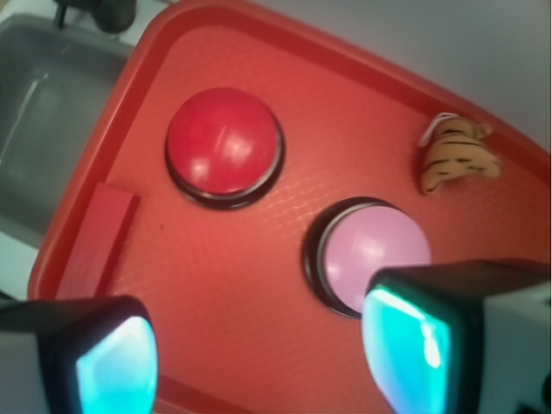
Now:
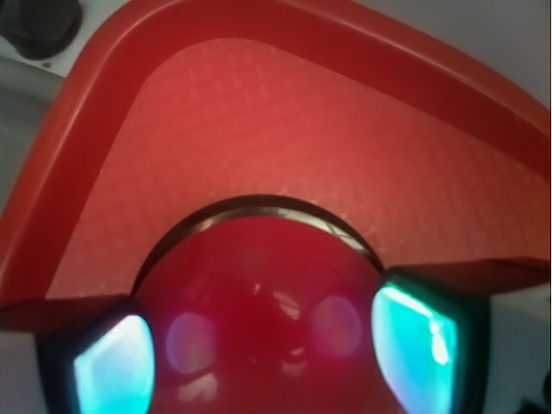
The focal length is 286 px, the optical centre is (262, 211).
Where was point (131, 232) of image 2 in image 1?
[165, 113]
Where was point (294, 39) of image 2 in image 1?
[243, 26]
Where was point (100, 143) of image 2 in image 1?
[151, 72]
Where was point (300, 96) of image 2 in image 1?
[246, 53]
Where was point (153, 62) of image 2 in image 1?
[176, 36]
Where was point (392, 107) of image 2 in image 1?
[290, 58]
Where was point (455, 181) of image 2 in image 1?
[321, 92]
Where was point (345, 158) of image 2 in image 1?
[267, 81]
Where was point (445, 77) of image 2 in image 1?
[311, 41]
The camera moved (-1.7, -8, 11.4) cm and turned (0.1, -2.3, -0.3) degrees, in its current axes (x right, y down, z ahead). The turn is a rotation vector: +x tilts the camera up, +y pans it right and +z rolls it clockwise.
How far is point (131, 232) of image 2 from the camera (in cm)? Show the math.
Same point in image 1: (165, 113)
Lens distortion: small
Without the rotation = (165, 113) rotated by (-0.1, 2.3, 0.3) degrees = (178, 114)
Parallax in y = 114 - 232 = -118 px
Pixels from centre = 114 - 211 = -97 px
Depth = (focal length * move down - pixels from centre * move ahead) / parallax = (286 * (-8) - (-97) * 11.4) / (-118) = (-2288 - (-1105.8)) / (-118) = -1182.2 / (-118) = 10.0 cm
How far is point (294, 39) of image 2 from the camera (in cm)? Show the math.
Same point in image 1: (243, 26)
Lens distortion: too large to triangulate
Depth by eye ~ 10.1 cm
